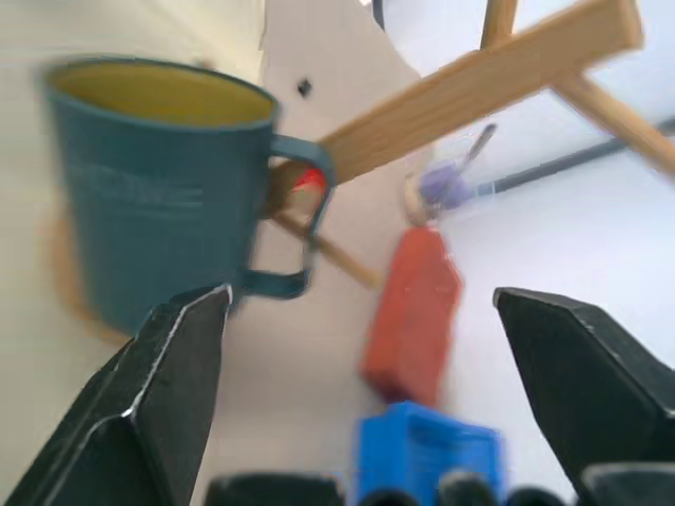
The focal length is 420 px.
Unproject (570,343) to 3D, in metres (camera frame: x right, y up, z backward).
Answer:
(0.043, -0.016, -0.074)

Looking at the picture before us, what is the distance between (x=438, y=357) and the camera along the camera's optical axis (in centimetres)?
50.0

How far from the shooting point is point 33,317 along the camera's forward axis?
0.676 ft

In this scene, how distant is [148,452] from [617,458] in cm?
7.1

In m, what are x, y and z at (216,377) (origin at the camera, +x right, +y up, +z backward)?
(-0.025, -0.027, -0.091)

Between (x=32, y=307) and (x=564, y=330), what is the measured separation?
0.234 meters

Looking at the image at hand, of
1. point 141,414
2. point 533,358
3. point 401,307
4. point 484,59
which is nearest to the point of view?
point 141,414

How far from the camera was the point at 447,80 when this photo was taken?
145 mm

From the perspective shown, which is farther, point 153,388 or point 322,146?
point 322,146

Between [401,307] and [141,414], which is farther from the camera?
[401,307]

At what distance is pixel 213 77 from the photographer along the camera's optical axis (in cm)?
16.4

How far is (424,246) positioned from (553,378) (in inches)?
18.61

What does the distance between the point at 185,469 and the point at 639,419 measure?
0.072 m

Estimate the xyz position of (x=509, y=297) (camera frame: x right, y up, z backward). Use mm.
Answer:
(42, -10, -97)

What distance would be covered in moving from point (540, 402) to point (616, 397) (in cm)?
2.1

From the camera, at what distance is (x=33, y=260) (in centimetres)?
21.3

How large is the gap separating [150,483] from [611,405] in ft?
0.238

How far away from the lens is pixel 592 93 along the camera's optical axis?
5.01 inches

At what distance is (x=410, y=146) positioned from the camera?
16.1 centimetres

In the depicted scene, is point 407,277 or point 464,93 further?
point 407,277

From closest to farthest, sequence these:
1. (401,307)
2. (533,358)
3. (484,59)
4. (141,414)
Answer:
(141,414) < (533,358) < (484,59) < (401,307)

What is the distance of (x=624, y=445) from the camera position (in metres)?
0.063

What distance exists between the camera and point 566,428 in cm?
7.5
